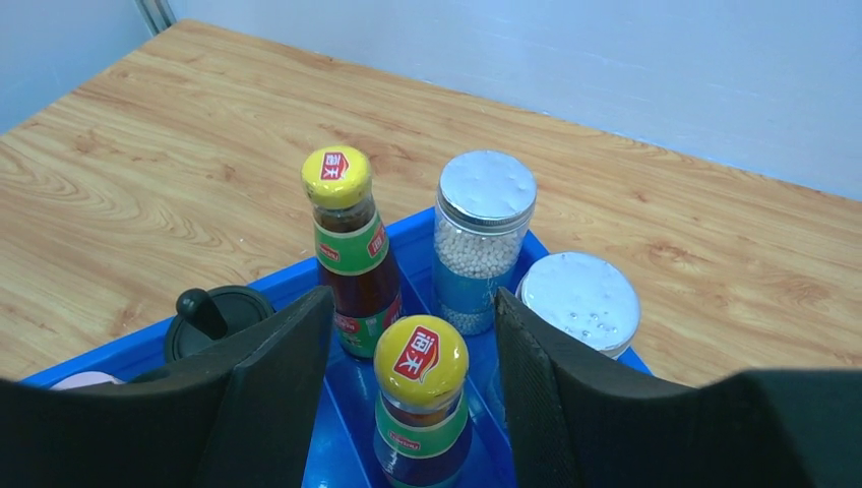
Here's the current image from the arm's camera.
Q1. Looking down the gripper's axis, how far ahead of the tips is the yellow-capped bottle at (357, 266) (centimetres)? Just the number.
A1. 6.3

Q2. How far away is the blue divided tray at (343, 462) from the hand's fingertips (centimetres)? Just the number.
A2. 21.3

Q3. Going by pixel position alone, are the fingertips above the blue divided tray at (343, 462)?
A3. yes

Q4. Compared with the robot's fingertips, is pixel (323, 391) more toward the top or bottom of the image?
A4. bottom

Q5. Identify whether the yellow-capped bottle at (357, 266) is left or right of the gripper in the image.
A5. left

